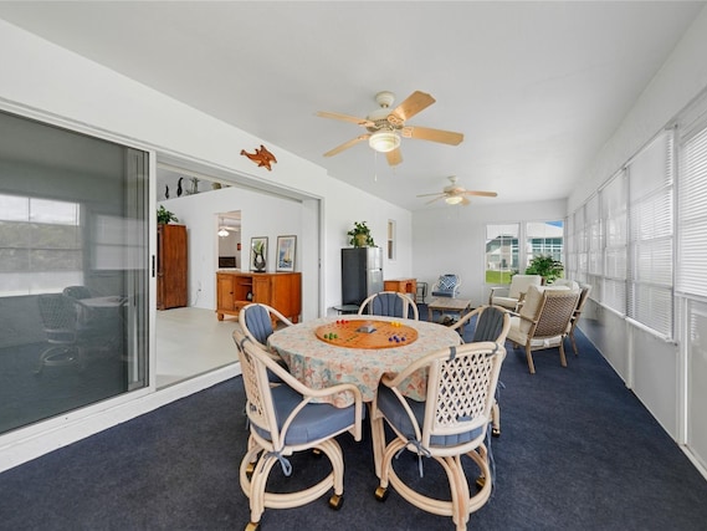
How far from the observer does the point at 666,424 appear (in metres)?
2.07

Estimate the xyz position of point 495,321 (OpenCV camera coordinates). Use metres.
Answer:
(0.98, 0.38, 1.97)

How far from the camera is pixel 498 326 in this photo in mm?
1901

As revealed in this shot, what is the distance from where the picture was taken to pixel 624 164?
2850 mm

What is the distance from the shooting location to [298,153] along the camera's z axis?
12.5 ft

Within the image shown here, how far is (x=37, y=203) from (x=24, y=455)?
1.58 metres

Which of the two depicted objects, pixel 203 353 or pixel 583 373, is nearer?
pixel 583 373

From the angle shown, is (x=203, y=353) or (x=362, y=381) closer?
(x=362, y=381)

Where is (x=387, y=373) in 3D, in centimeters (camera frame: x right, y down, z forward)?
(18, 56, 150)

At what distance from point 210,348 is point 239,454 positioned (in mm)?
2340

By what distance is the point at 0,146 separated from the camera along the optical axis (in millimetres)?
1773

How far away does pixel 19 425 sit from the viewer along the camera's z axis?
183 centimetres

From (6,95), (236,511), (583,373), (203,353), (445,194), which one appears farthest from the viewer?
(445,194)

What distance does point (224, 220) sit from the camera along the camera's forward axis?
7.33 m

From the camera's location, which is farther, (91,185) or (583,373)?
(583,373)

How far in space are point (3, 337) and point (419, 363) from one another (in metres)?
2.48

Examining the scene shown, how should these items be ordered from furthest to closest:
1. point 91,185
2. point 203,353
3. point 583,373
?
point 203,353
point 583,373
point 91,185

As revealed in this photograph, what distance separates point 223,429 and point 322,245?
109 inches

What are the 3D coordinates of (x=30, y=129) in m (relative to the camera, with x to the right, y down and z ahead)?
(-2.07, -0.87, 1.87)

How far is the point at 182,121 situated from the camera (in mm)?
2585

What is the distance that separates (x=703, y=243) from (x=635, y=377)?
1.53m

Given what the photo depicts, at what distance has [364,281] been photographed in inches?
194

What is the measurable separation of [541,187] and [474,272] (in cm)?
269
